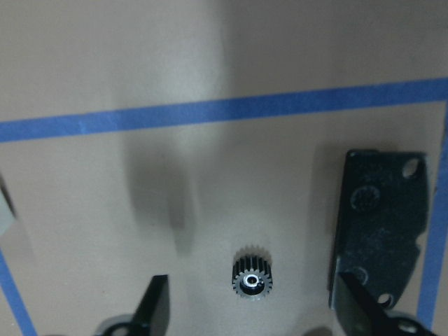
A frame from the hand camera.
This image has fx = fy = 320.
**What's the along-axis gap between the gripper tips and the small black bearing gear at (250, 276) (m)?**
Roughly 0.014 meters.

